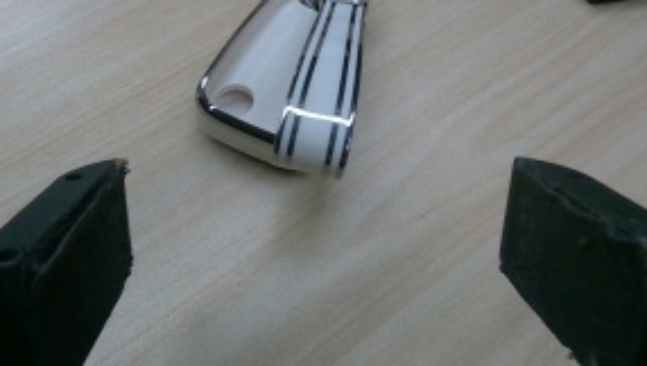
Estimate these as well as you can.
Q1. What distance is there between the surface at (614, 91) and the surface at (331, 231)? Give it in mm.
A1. 114 millimetres

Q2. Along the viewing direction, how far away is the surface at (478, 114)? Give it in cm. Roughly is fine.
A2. 17 centimetres

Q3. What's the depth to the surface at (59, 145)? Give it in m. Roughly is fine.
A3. 0.15 metres

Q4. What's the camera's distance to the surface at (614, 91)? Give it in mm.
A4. 177 millimetres

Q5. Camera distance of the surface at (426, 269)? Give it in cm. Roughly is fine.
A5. 14 centimetres

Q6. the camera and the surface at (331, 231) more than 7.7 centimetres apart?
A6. yes

